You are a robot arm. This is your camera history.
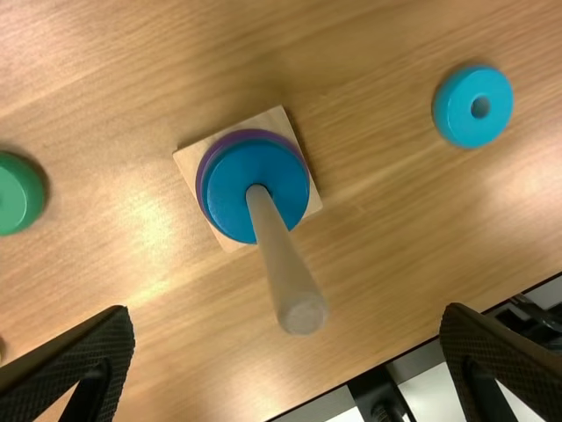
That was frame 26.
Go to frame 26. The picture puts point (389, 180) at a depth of 289 millimeters.
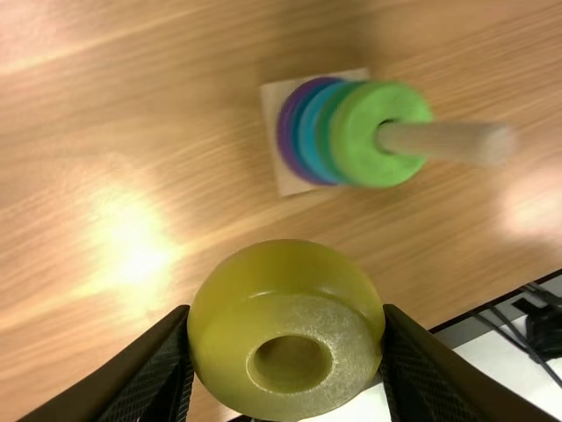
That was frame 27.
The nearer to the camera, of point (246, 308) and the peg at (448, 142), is point (246, 308).
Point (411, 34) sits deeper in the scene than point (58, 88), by 46 millimeters.
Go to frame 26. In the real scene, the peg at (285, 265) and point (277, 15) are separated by 198 millimeters, point to point.
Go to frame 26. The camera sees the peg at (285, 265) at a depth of 111 millimeters.
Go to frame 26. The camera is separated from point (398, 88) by 267 millimeters.
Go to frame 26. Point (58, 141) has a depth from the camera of 235 millimeters.
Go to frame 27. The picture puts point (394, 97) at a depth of 164 millimeters.
